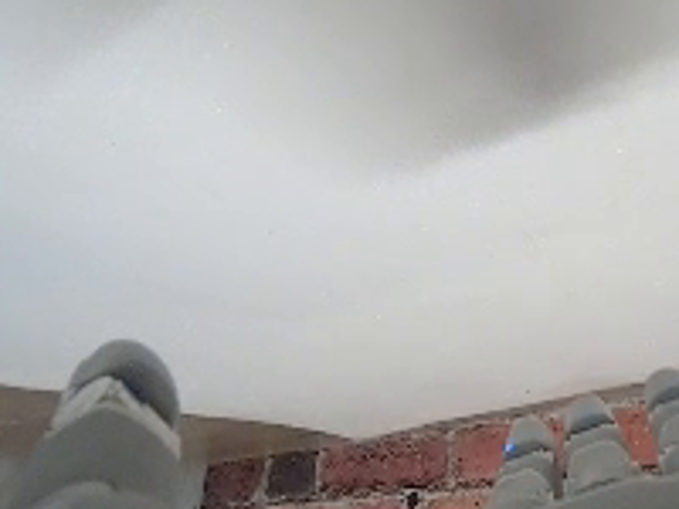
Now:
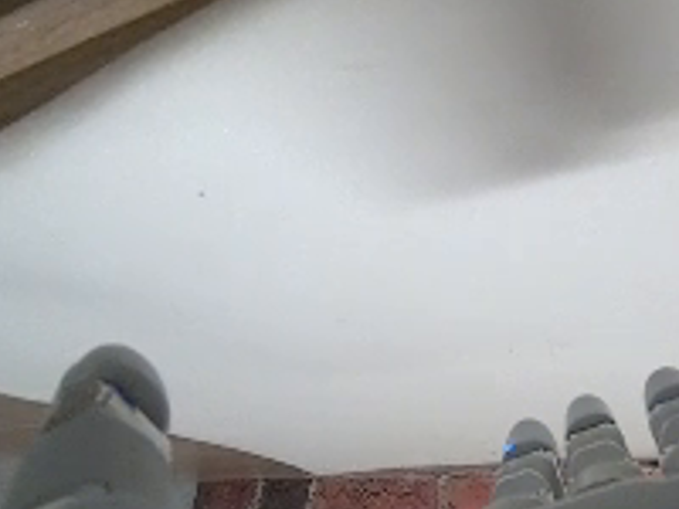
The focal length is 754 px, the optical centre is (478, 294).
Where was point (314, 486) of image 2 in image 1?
[321, 458]
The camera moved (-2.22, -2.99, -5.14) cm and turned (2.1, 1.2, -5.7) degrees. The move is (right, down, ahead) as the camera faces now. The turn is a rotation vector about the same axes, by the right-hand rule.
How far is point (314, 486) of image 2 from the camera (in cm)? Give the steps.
Same point in image 1: (321, 458)
Lens distortion: small, but non-square pixels can throw off triangulation
Estimated depth ~ 102.0 cm
